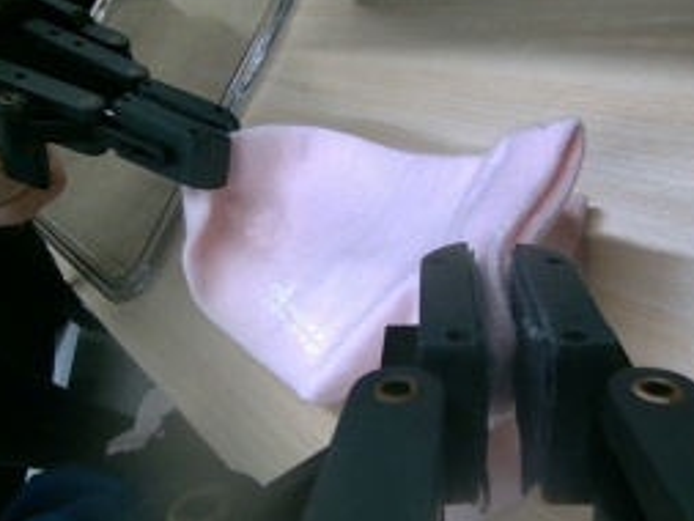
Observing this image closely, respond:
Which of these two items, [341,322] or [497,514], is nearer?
[497,514]

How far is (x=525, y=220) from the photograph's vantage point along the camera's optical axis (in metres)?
0.116

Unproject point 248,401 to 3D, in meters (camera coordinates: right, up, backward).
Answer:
(-0.036, -0.053, -0.233)

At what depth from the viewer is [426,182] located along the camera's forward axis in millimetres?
182

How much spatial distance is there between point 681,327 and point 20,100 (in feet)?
0.675

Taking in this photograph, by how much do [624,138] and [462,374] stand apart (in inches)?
4.40

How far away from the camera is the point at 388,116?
0.757 feet

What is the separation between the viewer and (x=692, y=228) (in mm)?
134

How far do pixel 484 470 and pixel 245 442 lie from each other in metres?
0.162

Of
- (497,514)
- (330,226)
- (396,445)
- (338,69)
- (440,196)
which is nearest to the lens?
(396,445)

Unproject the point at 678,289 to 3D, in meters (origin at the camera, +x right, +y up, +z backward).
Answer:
(0.079, -0.007, -0.132)

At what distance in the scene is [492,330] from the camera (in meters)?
0.094

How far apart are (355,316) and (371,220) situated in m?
0.032

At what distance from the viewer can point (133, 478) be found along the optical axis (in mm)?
363

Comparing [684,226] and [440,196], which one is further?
[440,196]

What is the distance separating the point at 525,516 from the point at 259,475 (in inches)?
4.10

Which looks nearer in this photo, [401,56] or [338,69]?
[401,56]

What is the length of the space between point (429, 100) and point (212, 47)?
0.195 m

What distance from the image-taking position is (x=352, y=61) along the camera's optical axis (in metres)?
0.260

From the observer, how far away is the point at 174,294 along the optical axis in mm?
299

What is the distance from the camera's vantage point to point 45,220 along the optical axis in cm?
44.9

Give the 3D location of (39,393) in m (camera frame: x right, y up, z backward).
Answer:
(-0.254, -0.112, -0.543)

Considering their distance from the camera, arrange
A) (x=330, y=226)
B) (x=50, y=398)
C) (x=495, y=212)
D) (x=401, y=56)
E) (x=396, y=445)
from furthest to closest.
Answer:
1. (x=50, y=398)
2. (x=401, y=56)
3. (x=330, y=226)
4. (x=495, y=212)
5. (x=396, y=445)
